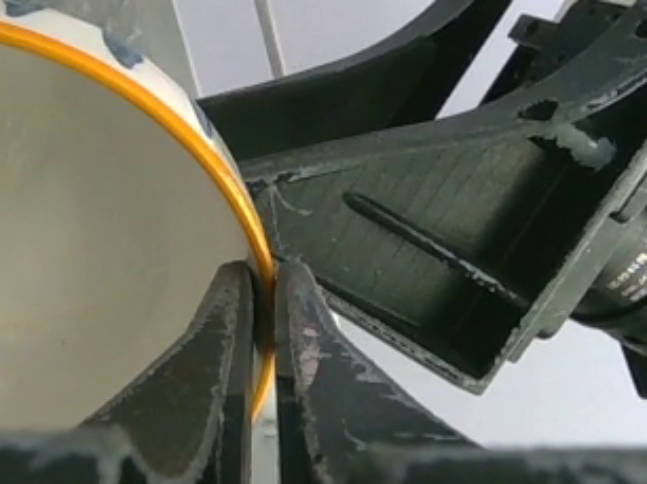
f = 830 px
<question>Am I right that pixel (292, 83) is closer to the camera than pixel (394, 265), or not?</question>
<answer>No.</answer>
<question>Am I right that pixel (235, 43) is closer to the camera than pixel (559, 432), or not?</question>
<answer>Yes.</answer>
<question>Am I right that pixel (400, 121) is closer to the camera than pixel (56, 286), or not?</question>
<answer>No.</answer>
